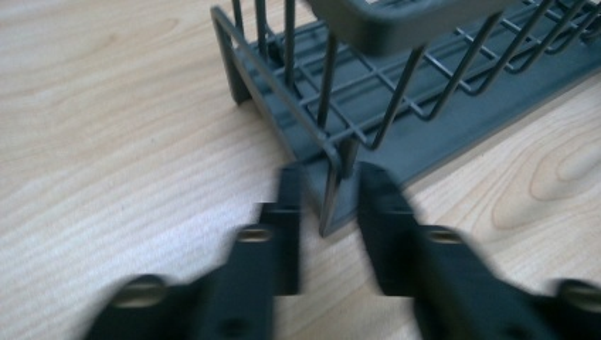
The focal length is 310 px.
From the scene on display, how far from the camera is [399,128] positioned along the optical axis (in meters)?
0.148

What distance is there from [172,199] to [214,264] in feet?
0.126

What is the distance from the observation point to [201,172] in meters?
0.153

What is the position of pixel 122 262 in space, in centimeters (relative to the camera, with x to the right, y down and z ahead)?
(-7.5, 4.0, 13.0)

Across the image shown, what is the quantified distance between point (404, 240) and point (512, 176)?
119 mm

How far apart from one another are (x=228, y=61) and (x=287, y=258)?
0.344ft

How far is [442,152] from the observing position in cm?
15.2

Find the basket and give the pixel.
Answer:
[396,106]

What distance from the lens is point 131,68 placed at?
0.608ft

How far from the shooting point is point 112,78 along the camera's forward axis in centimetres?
18.1

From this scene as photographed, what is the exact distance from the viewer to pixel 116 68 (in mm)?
185

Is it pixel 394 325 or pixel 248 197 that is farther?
pixel 248 197

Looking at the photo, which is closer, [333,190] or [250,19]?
[333,190]

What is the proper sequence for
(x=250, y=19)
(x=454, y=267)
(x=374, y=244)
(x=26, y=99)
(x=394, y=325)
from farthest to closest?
(x=250, y=19) > (x=26, y=99) > (x=394, y=325) > (x=374, y=244) > (x=454, y=267)

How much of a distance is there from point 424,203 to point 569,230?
68 millimetres

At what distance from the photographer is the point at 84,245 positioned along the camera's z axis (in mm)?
132

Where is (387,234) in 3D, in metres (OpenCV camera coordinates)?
(0.022, 0.016, 0.074)

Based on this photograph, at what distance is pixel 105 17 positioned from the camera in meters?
0.210
